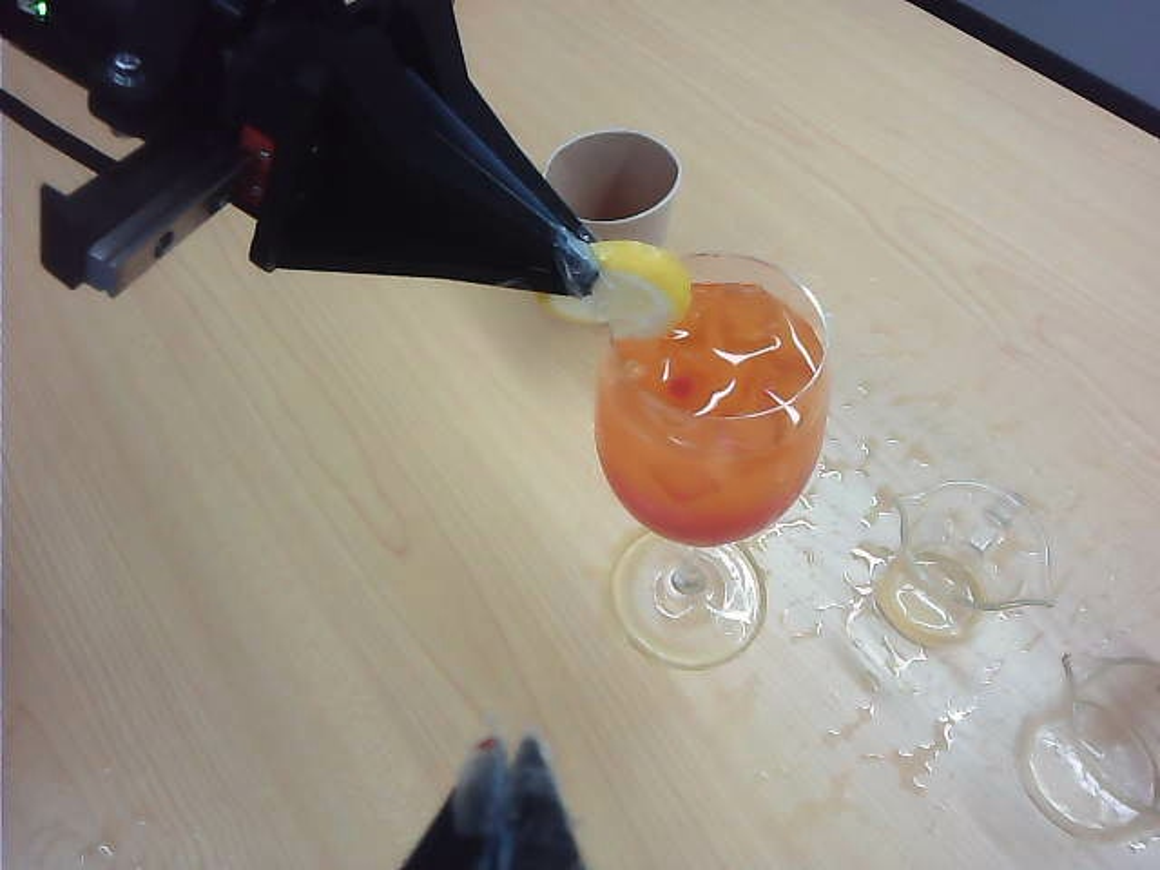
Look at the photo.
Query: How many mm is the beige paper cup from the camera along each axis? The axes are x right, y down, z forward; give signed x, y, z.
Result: 17, -149, 481
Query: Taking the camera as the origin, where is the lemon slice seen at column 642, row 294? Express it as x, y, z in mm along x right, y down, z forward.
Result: 14, -38, 226
